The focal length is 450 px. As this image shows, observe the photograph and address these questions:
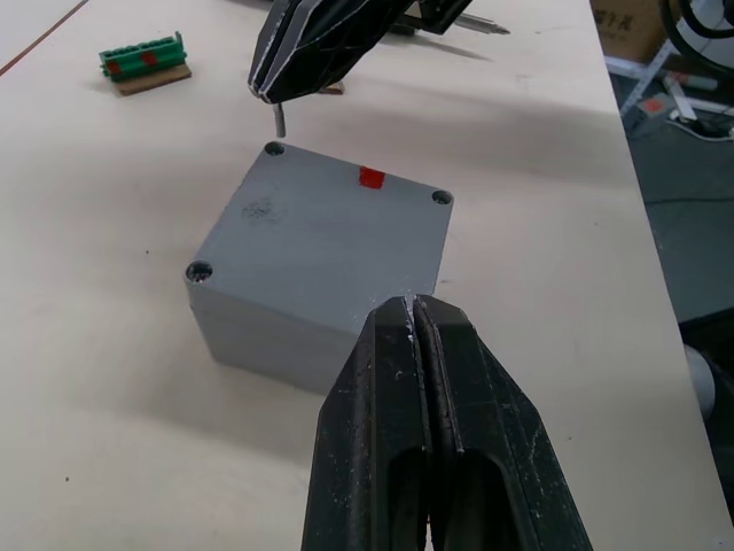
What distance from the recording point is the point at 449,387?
0.07 metres

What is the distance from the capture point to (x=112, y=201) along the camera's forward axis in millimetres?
214

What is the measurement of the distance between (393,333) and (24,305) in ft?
0.57

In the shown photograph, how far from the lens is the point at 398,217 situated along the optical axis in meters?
0.16

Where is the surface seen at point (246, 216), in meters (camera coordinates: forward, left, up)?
(0.150, 0.041, 0.019)

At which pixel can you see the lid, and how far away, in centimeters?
[315, 237], 15.0 centimeters

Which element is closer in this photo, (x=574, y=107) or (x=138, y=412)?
(x=138, y=412)

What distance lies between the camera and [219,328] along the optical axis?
152 mm

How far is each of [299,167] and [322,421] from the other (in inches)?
4.73

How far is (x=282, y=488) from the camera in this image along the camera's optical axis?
0.15 metres

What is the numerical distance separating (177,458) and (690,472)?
0.20 metres

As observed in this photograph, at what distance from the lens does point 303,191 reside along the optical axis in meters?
0.16

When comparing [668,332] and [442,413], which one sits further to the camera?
[668,332]

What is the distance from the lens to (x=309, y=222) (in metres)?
0.15

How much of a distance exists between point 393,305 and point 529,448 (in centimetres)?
3.6

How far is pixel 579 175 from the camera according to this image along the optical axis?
28.4 centimetres

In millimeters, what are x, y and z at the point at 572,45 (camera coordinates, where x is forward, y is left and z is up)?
(387, -176, 197)

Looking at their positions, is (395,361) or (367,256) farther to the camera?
(367,256)
